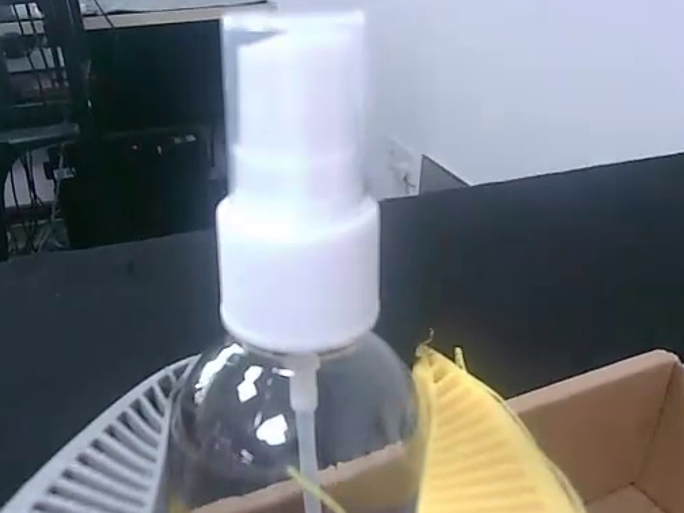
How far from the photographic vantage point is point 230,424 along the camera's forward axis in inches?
3.81

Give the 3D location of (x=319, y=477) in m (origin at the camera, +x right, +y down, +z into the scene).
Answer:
(-0.003, 0.034, 0.094)

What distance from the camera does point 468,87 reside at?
1.227m

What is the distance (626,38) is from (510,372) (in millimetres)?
775

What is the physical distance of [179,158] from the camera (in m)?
1.402

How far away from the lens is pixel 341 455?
0.312 feet

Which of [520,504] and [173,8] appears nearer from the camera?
[520,504]

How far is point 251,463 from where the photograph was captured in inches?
3.73

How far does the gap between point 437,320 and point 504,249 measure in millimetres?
89

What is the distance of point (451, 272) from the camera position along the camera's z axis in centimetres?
36.1

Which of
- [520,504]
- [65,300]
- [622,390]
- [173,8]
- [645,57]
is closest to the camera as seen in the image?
[520,504]

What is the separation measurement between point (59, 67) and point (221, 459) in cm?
99.1

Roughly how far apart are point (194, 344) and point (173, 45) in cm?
120.4

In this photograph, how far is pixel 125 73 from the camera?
1.337 m

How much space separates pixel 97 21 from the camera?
1232 millimetres

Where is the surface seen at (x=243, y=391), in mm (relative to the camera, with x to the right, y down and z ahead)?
(-16, 22, 97)

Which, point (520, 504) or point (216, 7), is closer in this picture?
point (520, 504)
